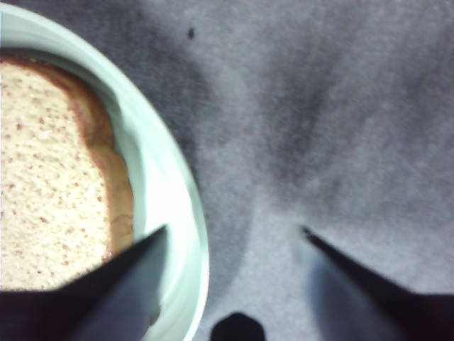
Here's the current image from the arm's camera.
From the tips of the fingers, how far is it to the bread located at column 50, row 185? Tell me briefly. Straight-line range from the fingertips to the bread located at column 50, row 185: 92mm.
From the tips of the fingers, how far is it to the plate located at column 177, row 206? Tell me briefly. Straight-line range from the fingertips to the plate located at column 177, row 206: 40mm.
